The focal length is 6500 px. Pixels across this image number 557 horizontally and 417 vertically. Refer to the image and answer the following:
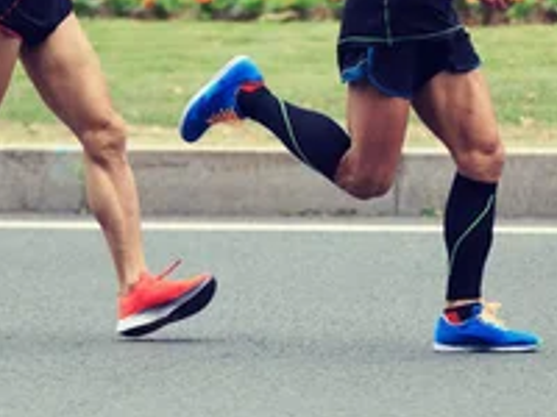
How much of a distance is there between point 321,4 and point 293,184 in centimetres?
900

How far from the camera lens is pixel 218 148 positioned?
79.9 ft

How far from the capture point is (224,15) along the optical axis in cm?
3323

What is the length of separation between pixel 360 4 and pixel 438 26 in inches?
10.5

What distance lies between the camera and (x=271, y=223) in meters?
23.5

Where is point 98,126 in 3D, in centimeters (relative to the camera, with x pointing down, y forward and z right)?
(-22, 1727, -48)

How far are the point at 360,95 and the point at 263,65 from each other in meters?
12.6

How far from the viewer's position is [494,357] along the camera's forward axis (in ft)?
55.0

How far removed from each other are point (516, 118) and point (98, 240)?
408 centimetres

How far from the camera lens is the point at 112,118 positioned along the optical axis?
1730 cm

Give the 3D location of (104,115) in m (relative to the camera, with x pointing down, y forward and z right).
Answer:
(-0.25, 17.24, -0.46)

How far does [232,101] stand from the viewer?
58.2ft

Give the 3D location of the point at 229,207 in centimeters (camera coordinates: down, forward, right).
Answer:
(-1, 2414, -18)

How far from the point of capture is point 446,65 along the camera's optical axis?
1640 cm

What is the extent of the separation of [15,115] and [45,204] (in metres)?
2.78

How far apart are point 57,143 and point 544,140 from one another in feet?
6.25

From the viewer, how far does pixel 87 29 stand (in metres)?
32.1

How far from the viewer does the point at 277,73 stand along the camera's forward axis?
29.0 m
